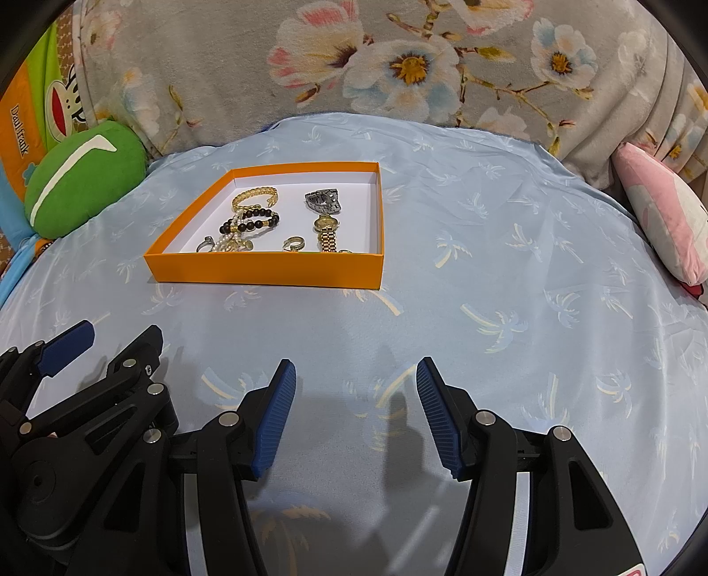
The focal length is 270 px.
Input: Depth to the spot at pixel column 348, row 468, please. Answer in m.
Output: Somewhere near 0.112 metres.
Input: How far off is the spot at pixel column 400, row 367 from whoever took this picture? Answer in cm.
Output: 15.3 centimetres, roughly.
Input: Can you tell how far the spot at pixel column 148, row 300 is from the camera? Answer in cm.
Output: 19.1 centimetres or so.
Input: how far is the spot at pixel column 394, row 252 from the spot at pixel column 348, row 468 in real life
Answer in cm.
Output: 17.5 centimetres or so.
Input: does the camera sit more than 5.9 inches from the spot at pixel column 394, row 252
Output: yep
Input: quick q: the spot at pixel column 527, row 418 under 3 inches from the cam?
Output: nope
